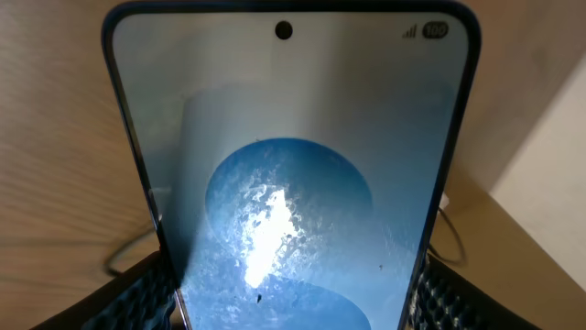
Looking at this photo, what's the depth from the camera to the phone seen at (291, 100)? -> 0.066 m
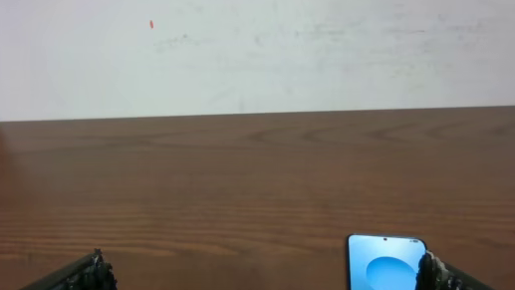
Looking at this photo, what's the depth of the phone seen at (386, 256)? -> 0.302 m
